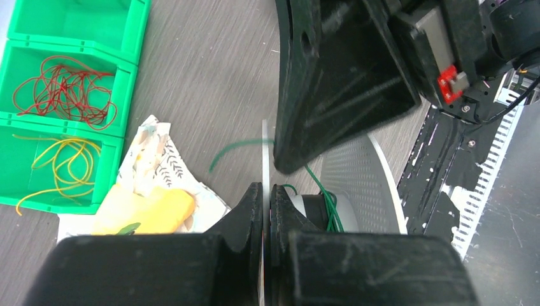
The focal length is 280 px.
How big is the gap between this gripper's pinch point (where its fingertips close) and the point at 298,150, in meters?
0.03

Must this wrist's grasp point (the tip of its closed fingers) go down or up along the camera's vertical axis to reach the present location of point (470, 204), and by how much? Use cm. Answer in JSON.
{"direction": "down", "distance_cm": 5.8}

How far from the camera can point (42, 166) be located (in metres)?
0.46

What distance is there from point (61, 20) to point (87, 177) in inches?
11.20

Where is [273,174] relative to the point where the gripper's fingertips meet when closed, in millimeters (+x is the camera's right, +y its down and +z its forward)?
(8, 15, 295)

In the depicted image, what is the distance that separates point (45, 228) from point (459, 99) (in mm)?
709

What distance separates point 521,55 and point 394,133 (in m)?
0.17

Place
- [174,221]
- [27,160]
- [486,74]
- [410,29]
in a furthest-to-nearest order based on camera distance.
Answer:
1. [27,160]
2. [486,74]
3. [174,221]
4. [410,29]

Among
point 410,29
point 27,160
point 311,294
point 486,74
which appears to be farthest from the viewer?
point 27,160

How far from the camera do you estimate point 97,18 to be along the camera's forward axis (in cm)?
49.2

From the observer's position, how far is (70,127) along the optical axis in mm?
392

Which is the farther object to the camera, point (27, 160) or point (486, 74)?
point (27, 160)

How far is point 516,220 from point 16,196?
0.75 m

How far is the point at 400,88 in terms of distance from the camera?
12.5cm

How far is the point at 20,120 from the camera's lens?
397 mm

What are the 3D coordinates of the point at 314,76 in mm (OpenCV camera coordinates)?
(19, -34, 118)

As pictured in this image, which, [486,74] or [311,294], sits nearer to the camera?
[311,294]

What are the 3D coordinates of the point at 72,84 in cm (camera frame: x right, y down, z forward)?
(-34.3, -12.2, 47.2)

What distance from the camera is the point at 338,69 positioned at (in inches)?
4.69

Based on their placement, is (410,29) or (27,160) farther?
(27,160)

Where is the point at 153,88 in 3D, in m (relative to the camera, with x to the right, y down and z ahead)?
(-0.200, -0.113, 0.473)

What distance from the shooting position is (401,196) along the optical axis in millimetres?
426

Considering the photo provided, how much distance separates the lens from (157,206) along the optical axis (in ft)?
1.35

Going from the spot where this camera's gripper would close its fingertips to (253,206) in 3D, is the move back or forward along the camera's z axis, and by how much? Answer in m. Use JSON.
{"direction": "back", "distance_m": 0.046}

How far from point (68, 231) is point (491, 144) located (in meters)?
0.67

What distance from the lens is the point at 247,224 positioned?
3.39 inches

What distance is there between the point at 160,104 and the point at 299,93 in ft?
1.32
